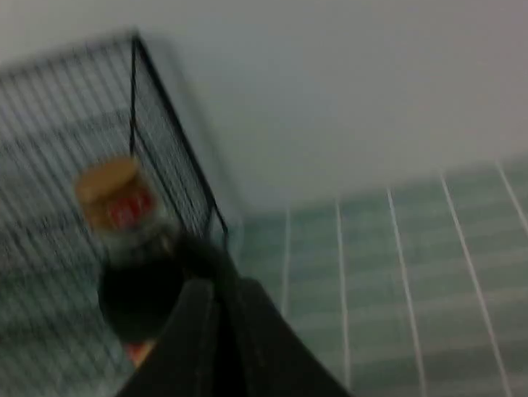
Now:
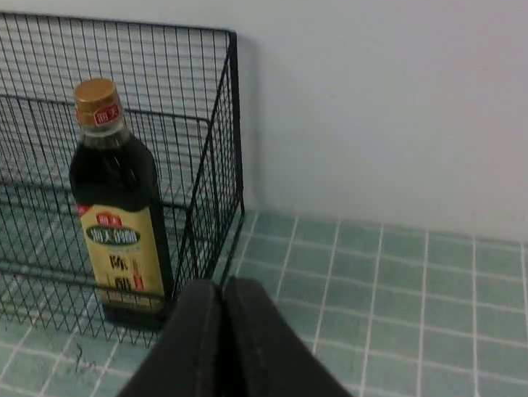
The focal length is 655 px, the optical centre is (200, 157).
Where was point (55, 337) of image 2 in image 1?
out of view
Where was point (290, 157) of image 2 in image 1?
[251, 144]
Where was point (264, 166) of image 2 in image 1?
[228, 168]
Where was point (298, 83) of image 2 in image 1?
[224, 49]
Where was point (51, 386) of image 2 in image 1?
out of view
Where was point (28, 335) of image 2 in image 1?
out of view
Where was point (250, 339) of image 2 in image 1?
on the gripper
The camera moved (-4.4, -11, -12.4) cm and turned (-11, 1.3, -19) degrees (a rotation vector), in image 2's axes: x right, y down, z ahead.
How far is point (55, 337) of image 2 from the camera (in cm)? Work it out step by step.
Same point in image 1: out of view, so can't triangulate
Depth ≈ 67.1 cm
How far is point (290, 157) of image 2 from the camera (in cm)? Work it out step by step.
Same point in image 1: (251, 144)
Lens distortion: small
With the camera's turn undone = (251, 144) rotated by (11, -1.3, 19) degrees = (260, 34)
Parallax in y = 34 − 157 = -123 px
Pixels from centre = 34 − 157 = -123 px
Depth = (focal length × move down − pixels from centre × move ahead) ÷ parallax = (655 × (-11) − (-123) × (-12.4)) ÷ (-123) = (-7205 − 1525.2) ÷ (-123) = -8730.2 ÷ (-123) = 71.0 cm
